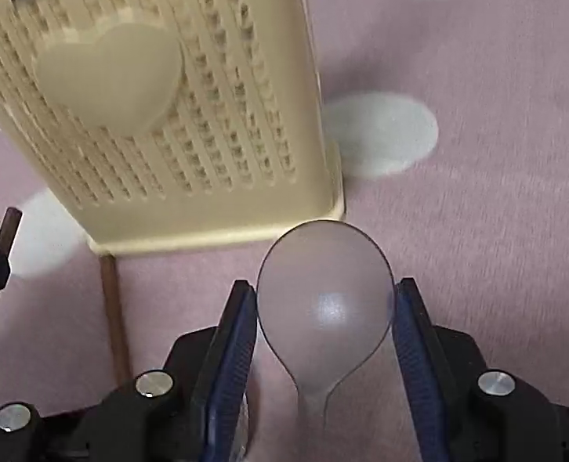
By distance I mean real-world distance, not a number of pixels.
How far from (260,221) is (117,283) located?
0.250ft

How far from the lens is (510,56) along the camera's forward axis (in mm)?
263

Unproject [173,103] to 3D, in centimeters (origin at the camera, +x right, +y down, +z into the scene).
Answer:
(-3.9, -4.3, 15.9)

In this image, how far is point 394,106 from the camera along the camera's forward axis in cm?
25.7

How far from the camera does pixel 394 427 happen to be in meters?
0.155

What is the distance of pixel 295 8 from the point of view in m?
0.134

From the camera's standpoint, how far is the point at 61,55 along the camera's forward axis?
0.141 m

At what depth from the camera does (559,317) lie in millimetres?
161

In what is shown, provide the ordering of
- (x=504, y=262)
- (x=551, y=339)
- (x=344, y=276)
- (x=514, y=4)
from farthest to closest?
(x=514, y=4)
(x=504, y=262)
(x=551, y=339)
(x=344, y=276)

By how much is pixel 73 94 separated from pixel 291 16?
0.269 feet

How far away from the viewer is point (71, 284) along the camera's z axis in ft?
0.749

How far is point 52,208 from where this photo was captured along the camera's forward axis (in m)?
0.269

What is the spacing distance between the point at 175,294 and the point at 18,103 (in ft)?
0.345

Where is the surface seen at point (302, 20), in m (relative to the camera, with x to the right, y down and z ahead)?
(0.005, -0.065, 0.140)

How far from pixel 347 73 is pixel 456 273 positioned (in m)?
0.157

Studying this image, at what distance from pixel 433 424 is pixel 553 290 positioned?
122 mm

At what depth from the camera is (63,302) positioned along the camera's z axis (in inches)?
8.75

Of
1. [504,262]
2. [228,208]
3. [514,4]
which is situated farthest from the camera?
[514,4]

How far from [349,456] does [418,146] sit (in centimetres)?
15.3

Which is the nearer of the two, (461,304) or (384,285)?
(384,285)

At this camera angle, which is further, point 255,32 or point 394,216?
point 394,216

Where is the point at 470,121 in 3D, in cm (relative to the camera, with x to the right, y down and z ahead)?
(9.8, -5.6, 23.6)
